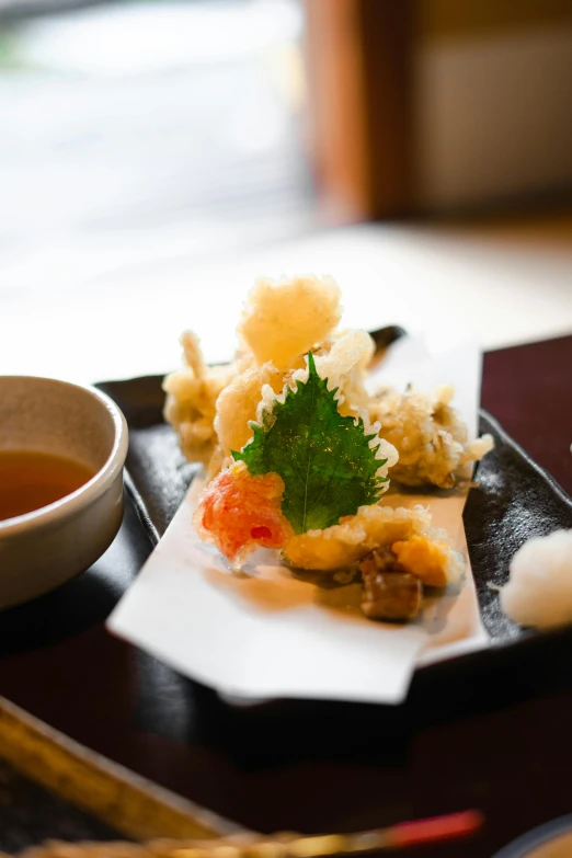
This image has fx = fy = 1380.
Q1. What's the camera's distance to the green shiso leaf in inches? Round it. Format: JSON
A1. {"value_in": 22}

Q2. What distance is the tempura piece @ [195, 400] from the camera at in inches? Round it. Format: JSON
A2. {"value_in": 25}

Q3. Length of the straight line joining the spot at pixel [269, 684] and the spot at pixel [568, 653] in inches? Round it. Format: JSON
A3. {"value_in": 4}

